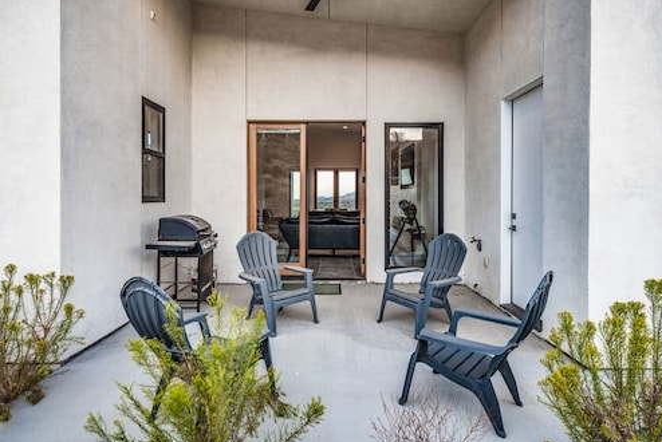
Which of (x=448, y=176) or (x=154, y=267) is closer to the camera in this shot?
(x=154, y=267)

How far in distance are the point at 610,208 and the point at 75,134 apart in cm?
412

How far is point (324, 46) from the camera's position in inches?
213

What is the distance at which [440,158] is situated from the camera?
18.2 ft

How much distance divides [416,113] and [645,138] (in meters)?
3.00

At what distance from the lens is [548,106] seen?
333 centimetres

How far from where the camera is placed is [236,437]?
1494 mm

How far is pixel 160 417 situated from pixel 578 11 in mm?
4073

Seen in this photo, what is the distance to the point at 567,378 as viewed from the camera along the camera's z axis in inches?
56.7

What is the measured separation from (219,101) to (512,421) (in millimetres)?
5029

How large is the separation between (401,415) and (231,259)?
155 inches

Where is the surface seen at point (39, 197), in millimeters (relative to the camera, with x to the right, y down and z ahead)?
(-2158, -181, 2885)

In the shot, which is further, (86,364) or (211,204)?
(211,204)

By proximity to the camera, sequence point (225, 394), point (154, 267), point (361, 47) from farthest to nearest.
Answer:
point (361, 47) → point (154, 267) → point (225, 394)

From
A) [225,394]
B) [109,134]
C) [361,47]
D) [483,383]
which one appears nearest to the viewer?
[225,394]

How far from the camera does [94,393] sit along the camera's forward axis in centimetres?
263

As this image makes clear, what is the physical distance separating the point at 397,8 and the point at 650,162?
3.38m

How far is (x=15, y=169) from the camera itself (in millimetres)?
2876

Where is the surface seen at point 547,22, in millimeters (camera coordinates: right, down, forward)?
(1903, -1754, 3314)

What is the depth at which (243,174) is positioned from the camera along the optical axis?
554 cm

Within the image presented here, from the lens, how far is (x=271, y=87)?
5456 millimetres

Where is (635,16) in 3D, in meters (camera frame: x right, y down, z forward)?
(2.25, -1.51, 2.78)

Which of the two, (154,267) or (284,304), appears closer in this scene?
(284,304)
